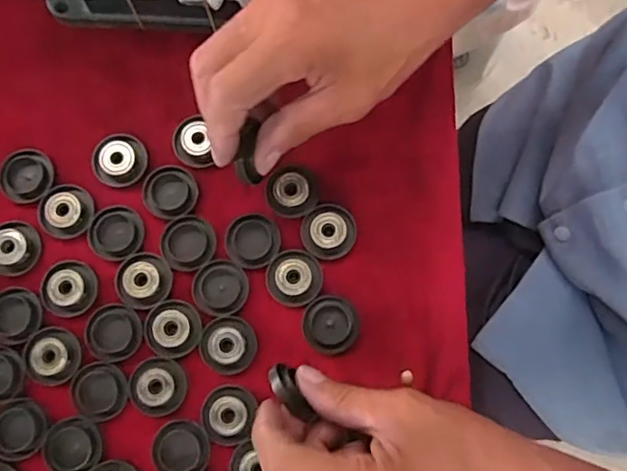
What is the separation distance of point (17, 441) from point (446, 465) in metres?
0.243

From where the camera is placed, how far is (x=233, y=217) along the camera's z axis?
1.170ft

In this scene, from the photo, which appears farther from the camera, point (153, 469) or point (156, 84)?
point (156, 84)

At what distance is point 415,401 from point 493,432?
0.125 feet

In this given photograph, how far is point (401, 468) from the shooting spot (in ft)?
0.815

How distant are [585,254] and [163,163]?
29.1 centimetres

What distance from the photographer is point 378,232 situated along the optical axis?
364 millimetres

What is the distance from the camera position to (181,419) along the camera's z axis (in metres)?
0.340

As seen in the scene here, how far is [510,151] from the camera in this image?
50.7cm

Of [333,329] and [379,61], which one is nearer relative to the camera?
[379,61]

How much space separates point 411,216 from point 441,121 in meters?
0.065

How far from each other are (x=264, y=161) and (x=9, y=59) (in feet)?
0.674

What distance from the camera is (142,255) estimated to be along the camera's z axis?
0.351 m

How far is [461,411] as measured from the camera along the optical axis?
282 millimetres

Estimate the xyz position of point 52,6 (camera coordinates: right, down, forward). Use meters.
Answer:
(-0.168, -0.147, 0.374)

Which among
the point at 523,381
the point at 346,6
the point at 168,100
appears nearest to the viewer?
the point at 346,6

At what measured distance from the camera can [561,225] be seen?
421 millimetres

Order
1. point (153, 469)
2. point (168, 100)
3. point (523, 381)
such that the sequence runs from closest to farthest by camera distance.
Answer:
1. point (153, 469)
2. point (168, 100)
3. point (523, 381)

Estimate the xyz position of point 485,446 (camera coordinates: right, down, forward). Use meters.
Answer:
(0.079, 0.097, 0.268)

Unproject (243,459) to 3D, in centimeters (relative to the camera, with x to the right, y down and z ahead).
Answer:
(-3.9, 12.7, 33.0)

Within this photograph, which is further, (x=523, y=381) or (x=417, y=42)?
(x=523, y=381)

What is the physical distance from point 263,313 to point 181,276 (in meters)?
0.055

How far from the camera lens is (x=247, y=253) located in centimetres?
35.2
